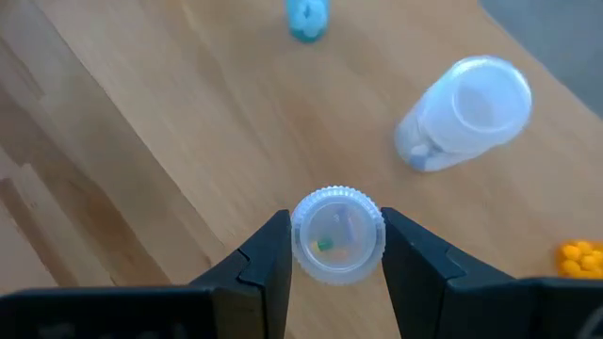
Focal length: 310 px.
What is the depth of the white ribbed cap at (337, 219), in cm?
10.1
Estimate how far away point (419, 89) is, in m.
0.165
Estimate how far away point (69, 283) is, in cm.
29.8
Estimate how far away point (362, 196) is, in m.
0.099
